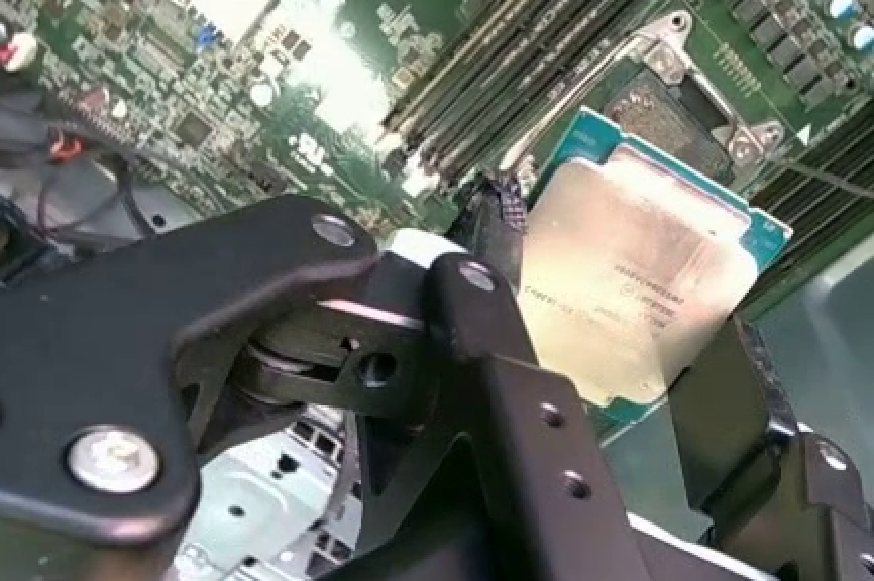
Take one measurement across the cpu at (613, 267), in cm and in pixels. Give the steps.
Actual span ≈ 4.3 cm
Edges: (529, 214), (715, 332)
Apparent span = √((715 - 529)² + (332 - 214)²) = 220 px
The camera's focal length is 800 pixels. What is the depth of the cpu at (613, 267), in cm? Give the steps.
Distance = focal length · actual span / apparent span = 800 · 4.3 / 220 = 15.6 cm
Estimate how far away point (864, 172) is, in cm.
31.5
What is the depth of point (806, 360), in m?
0.32
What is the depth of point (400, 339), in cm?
10.7
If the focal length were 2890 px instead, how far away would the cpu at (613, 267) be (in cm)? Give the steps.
Distance = focal length · actual span / apparent span = 2890 · 4.3 / 220 = 56.5 cm
